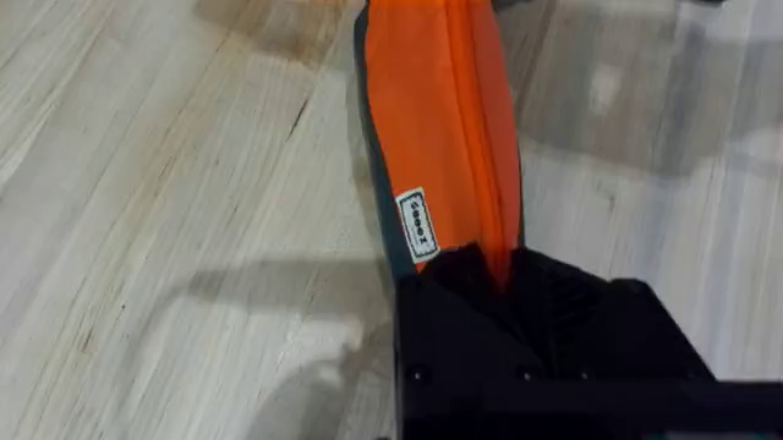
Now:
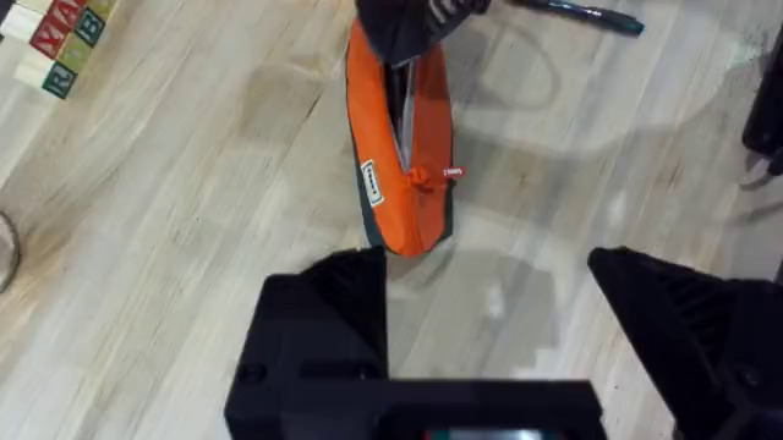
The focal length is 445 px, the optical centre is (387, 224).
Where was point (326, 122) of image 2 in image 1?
[321, 138]
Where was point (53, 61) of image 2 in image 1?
out of view
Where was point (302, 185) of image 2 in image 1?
[295, 235]
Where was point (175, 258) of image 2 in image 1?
[88, 378]
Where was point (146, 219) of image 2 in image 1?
[31, 315]
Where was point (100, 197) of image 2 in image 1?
out of view
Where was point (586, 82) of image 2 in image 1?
[670, 65]
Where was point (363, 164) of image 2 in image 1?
[402, 195]
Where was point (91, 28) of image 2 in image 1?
out of view
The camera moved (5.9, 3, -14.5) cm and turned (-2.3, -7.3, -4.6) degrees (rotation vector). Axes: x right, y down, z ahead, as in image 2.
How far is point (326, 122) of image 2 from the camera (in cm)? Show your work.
Match in image 1: (321, 138)
Lens distortion: small
Corrected for the turn = (321, 138) rotated by (2.3, 7.3, 4.6) degrees = (386, 117)
Parallax in x = 386 - 326 = 60 px
Pixels from centre = 386 - 387 = -1 px
Depth = (focal length × move right - pixels from centre × move ahead) / parallax = (445 × 5.9 - (-1) × (-14.5)) / 60 = (2625.5 - 14.5) / 60 = 2611 / 60 = 43.5 cm
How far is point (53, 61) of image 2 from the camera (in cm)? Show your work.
Match in image 1: out of view, so can't triangulate
Depth ≈ 41.0 cm
